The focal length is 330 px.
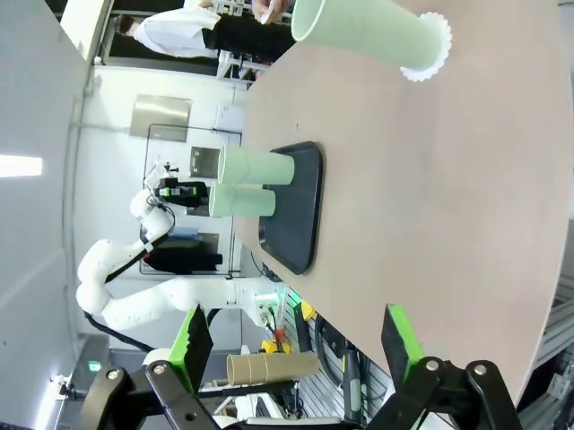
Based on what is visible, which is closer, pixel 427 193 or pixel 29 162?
pixel 427 193

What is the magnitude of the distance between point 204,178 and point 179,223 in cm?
69.1

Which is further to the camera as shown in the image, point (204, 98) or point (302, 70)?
point (204, 98)

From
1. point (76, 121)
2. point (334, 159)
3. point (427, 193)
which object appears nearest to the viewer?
point (427, 193)

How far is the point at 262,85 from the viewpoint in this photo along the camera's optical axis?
3.377ft

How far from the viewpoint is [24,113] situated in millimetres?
2291

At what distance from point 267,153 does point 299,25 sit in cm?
38.5

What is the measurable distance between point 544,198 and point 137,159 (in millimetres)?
4456

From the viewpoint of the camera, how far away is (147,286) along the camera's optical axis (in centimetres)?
420.8

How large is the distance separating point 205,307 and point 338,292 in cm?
67.3

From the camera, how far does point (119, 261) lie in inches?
42.11

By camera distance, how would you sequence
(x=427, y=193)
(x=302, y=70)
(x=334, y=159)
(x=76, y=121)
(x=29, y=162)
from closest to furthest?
(x=427, y=193), (x=334, y=159), (x=302, y=70), (x=29, y=162), (x=76, y=121)

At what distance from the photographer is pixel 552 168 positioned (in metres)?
0.20

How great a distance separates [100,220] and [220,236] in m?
1.71

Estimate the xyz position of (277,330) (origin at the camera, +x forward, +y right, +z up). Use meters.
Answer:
(1.086, -0.047, -0.367)

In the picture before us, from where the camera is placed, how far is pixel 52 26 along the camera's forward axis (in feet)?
7.61

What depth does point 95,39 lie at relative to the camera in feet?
11.31

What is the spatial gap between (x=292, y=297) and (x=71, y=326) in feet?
14.75

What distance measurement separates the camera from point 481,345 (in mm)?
253

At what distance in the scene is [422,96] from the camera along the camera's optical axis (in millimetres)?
348

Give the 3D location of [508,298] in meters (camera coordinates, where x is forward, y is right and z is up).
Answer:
(0.235, 0.190, -0.065)

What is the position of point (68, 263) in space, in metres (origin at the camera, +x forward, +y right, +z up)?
(3.831, -3.142, -0.560)

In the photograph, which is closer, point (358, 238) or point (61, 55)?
point (358, 238)
